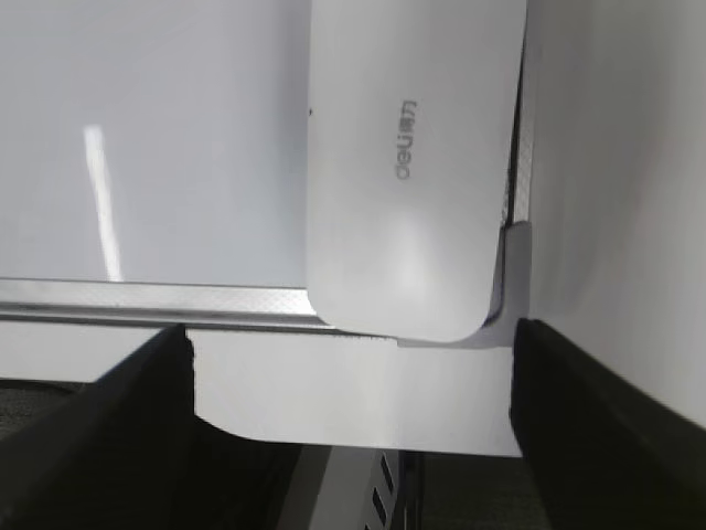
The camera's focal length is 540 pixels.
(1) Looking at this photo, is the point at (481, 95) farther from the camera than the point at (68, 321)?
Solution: no
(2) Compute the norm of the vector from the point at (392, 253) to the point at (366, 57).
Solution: Approximately 0.062 m.
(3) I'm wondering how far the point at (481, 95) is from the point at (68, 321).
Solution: Close to 0.201 m.
